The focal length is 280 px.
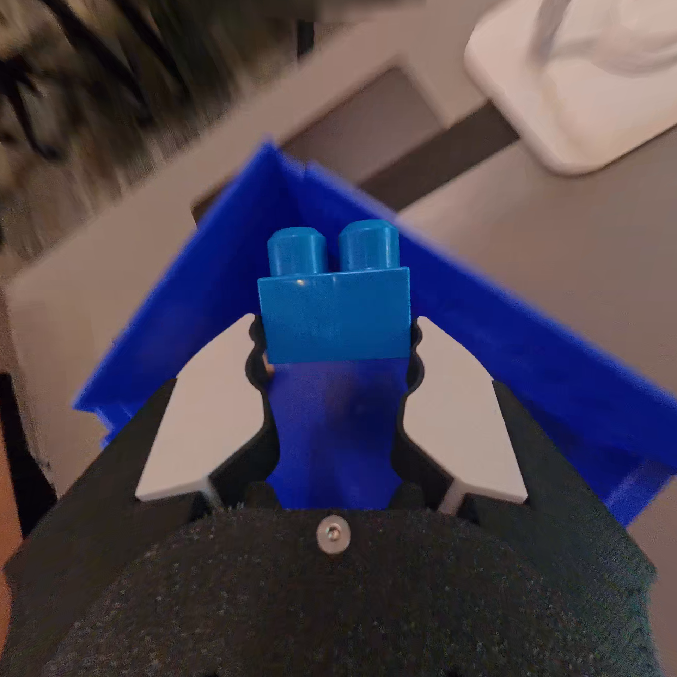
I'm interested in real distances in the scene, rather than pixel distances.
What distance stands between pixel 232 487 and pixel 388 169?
28.2cm

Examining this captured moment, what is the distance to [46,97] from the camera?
1.50 metres

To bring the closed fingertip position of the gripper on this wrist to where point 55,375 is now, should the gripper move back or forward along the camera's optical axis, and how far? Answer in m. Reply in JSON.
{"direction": "forward", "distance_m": 0.185}

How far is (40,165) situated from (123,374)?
2068mm

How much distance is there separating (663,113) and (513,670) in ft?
1.14

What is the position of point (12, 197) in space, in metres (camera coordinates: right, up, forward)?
(-1.693, 0.731, 1.477)

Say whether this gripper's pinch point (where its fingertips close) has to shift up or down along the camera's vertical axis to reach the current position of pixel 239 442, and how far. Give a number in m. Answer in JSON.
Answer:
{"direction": "down", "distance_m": 0.034}

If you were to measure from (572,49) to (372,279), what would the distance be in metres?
0.29

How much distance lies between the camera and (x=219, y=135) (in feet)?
1.02

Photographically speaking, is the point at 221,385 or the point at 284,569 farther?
the point at 221,385

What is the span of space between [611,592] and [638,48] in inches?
14.10

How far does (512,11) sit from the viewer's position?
24.3 centimetres

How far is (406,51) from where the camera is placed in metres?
0.27

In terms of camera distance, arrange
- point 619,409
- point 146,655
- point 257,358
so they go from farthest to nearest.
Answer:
point 619,409 → point 257,358 → point 146,655

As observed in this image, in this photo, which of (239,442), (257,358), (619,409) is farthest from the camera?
(619,409)

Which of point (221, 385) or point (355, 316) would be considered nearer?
point (221, 385)

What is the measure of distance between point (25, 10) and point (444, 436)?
306.3 cm

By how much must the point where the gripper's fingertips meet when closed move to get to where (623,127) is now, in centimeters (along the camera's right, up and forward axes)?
(21.7, 15.1, 7.2)

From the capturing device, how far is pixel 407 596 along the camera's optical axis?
0.04 metres

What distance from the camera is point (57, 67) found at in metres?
1.50

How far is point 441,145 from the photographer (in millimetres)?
252

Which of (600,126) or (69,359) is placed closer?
(600,126)

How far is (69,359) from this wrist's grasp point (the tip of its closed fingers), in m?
0.36

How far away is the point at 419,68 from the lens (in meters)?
0.26

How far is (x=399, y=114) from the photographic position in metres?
0.26

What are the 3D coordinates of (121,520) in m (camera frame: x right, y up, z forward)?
(-0.041, -0.034, 0.054)

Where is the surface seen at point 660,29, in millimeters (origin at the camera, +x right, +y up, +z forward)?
(236, 227, 209)
